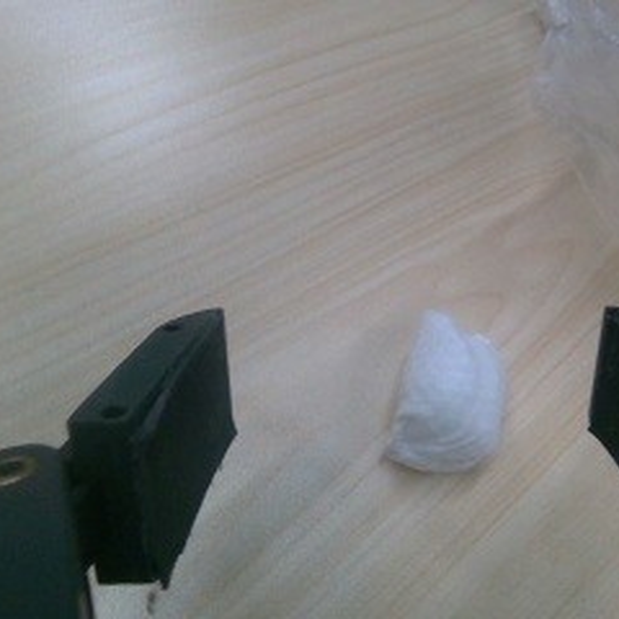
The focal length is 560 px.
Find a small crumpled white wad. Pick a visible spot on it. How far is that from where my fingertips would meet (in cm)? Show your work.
Where the fingertips would meet: pixel (406, 347), depth ≈ 11.4 cm
Small crumpled white wad: pixel (444, 393), depth ≈ 13.9 cm
Ahead = object depth − fingertip depth = 13.9 − 11.4 = 2.5 cm
Right of the fingertips ≈ 1.2 cm
Down from the fingertips ≈ 1.3 cm
Distance = √(ahead² + right² + down²) = √(2.5² + 1.2² + 1.3²) = 3.1 cm
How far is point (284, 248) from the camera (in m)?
0.186
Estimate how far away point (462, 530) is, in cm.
14.7
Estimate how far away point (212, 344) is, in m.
0.094
